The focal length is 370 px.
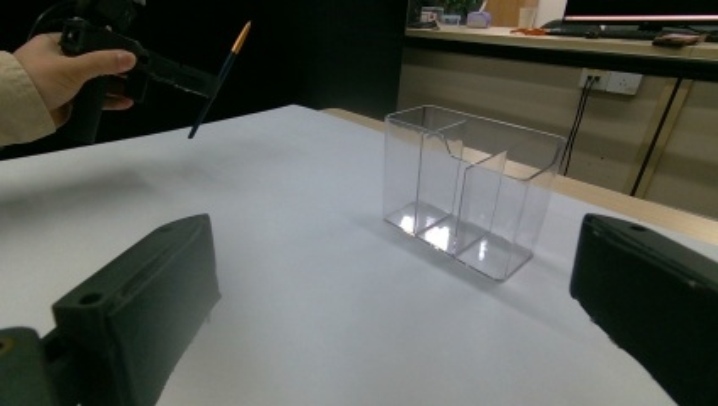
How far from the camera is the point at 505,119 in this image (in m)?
1.530

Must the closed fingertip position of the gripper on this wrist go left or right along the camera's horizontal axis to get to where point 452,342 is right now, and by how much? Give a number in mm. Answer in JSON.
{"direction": "right", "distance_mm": 52}

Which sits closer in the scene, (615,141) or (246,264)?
(246,264)

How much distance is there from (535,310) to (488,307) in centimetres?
3.3

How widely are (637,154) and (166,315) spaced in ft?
5.112

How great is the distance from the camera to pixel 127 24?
37.1 cm

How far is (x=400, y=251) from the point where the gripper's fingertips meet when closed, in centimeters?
21.0

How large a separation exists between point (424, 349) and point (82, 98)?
37.7 centimetres

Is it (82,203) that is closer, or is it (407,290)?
(407,290)

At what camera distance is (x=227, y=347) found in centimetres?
22.8

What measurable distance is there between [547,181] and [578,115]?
1.291 m

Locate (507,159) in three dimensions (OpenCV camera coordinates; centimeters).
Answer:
(12.0, -3.5, 29.4)

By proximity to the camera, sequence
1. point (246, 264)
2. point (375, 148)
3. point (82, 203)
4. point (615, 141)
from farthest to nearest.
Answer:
point (615, 141), point (375, 148), point (82, 203), point (246, 264)

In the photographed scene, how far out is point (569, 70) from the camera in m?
1.297

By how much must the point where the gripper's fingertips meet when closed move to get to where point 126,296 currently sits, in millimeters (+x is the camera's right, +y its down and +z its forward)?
(-45, 6, -56)

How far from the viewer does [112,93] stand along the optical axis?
36.8 centimetres

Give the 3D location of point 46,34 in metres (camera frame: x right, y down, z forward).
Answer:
(-0.277, -0.151, 0.326)

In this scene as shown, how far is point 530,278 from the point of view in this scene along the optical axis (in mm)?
286

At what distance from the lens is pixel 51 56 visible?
31.2 cm

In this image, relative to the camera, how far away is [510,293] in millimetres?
271

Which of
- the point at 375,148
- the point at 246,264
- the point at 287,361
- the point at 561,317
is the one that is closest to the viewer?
the point at 287,361

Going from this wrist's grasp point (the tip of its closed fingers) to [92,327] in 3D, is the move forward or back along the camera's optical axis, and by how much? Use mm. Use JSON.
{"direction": "back", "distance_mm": 61}

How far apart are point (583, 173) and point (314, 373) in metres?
1.493

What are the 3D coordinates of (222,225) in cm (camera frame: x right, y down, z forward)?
(-12.8, 2.1, 34.8)

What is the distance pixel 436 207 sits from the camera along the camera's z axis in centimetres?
30.0

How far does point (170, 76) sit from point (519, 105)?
141.1 cm

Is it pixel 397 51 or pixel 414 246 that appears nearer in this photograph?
pixel 414 246
